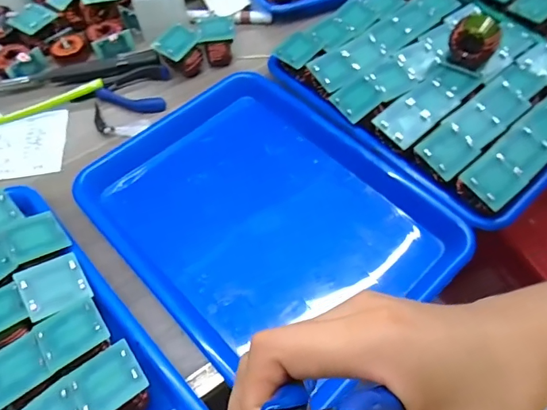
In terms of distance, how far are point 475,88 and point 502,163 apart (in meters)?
0.121

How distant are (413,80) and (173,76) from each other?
0.298 meters

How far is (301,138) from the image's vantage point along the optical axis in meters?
0.477

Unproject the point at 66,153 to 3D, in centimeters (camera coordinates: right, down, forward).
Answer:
(-23.9, -5.9, 49.9)

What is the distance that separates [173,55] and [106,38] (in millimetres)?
110

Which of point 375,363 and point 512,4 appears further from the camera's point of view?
point 512,4

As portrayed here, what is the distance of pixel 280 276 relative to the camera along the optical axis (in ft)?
1.319

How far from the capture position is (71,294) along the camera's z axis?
13.80 inches

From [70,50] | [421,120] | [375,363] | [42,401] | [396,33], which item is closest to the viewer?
[375,363]

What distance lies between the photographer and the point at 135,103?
0.532m

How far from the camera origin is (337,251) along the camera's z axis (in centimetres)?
41.3

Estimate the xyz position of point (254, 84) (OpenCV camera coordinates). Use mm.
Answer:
(-22, -143, 513)

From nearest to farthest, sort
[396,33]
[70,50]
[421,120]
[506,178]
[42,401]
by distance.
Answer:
[42,401] → [506,178] → [421,120] → [396,33] → [70,50]

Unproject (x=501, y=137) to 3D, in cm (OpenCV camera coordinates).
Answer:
(22.5, -6.6, 41.4)

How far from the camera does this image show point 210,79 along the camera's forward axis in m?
0.569

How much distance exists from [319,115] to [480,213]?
0.651 feet

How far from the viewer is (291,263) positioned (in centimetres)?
41.2

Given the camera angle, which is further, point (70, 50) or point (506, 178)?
point (70, 50)

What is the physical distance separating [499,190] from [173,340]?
0.327 metres

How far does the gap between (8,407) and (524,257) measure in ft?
2.273

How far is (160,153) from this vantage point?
1.566 feet

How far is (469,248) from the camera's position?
37.1cm
